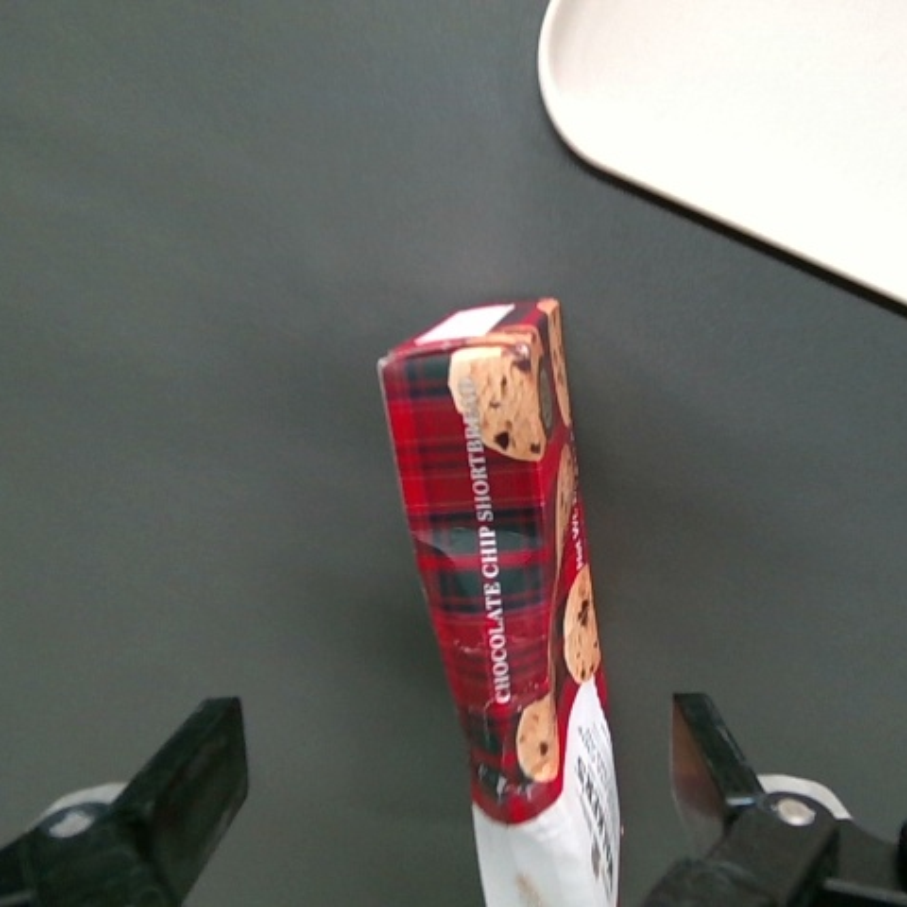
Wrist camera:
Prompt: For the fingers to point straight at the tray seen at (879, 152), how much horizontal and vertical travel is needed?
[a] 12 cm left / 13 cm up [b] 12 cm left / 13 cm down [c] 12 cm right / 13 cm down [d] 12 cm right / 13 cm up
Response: d

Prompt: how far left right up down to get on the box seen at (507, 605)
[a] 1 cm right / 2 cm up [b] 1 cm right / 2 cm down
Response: a

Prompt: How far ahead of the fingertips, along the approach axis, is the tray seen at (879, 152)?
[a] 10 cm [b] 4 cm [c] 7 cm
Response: c

